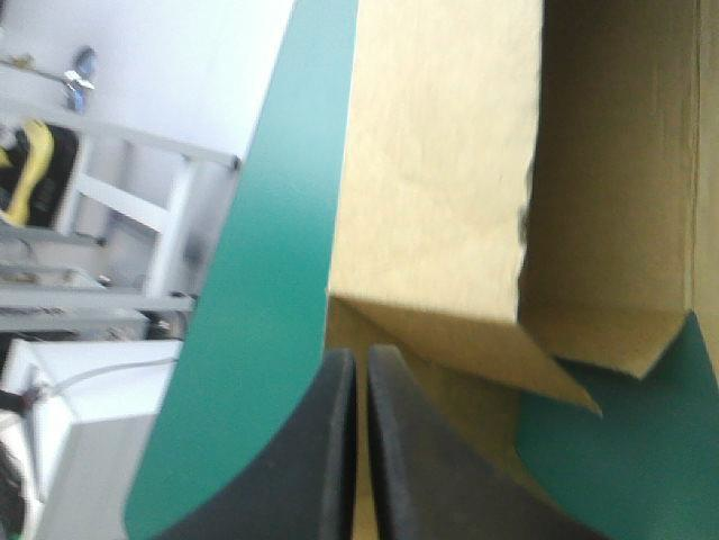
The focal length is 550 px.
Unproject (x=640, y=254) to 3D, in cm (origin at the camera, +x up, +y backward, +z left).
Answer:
(-0.7, -33.3, -17.0)

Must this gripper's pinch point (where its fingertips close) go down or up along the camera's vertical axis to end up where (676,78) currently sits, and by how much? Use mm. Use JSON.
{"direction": "up", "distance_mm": 128}

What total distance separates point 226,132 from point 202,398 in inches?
67.64

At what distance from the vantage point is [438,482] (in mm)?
70

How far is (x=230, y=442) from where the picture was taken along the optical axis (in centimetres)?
58.7

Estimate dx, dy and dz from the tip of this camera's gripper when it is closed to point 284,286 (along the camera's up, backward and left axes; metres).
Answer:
(-0.013, -0.446, 0.073)

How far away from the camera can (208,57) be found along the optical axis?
2376mm

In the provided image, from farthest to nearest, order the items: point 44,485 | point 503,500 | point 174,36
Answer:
point 174,36 → point 44,485 → point 503,500

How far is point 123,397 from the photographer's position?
4.755 feet

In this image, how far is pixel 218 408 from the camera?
2.005ft

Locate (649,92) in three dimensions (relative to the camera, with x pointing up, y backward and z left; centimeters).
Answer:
(9.0, -33.7, -17.7)

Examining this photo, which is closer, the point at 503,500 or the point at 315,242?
the point at 503,500

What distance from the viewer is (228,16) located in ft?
7.53

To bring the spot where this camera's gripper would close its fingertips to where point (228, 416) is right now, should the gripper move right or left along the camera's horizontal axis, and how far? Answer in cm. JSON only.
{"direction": "left", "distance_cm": 13.7}

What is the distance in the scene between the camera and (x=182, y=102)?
249.3 centimetres

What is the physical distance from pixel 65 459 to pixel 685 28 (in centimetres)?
148.1

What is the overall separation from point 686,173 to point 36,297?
6.446 feet

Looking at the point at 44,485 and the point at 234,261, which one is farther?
the point at 44,485

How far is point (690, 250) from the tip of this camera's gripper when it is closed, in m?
0.27

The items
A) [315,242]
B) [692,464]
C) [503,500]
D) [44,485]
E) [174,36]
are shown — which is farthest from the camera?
[174,36]

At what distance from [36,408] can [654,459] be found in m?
1.53

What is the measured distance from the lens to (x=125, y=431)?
140.8cm

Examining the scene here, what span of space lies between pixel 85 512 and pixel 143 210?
1.05 m

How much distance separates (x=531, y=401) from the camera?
0.37 metres

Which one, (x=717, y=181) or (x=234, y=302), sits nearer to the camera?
(x=717, y=181)

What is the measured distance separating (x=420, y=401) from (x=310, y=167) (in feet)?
1.59

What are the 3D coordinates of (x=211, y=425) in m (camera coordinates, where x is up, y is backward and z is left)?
(-0.202, -0.614, 0.157)
